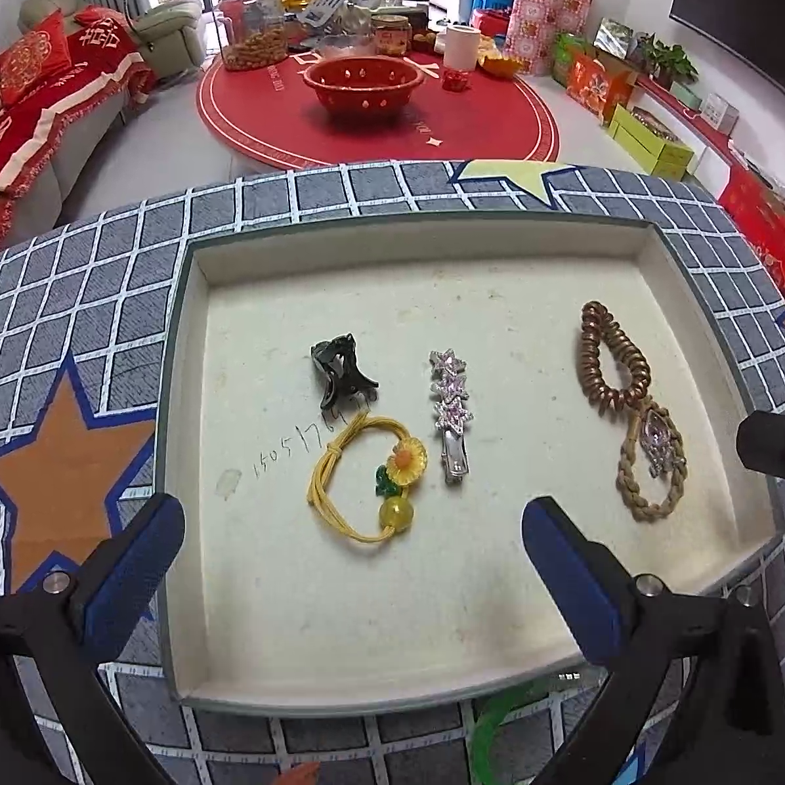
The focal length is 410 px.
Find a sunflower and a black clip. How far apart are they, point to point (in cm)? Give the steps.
Sunflower: pixel (406, 463), depth ≈ 15.5 cm
Black clip: pixel (333, 356), depth ≈ 17.4 cm
Gap across the image ≈ 5.2 cm
Depth gap = 17.4 - 15.5 = 1.9 cm
Total distance = √(gap across the image² + depth gap²) = √(5.2² + 1.9²) = 5.5 cm
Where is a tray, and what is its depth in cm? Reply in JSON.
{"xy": [279, 614], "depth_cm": 14.0}
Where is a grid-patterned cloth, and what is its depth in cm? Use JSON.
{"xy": [92, 288], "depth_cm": 23.0}
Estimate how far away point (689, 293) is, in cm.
17.7
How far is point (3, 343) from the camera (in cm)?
21.3
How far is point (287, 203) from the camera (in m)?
0.255
